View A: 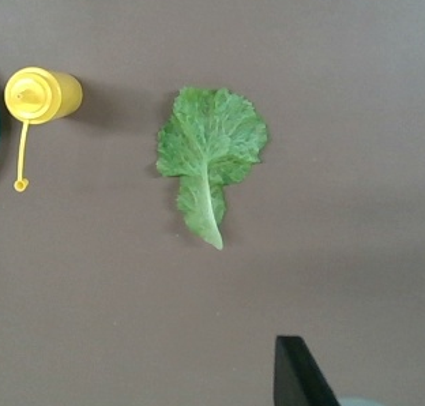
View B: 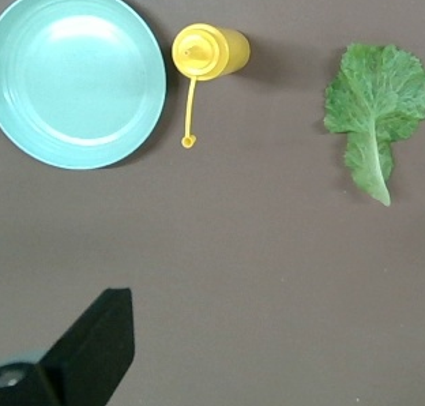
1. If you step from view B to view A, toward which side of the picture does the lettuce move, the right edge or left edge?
Left edge.
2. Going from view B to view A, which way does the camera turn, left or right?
Right.
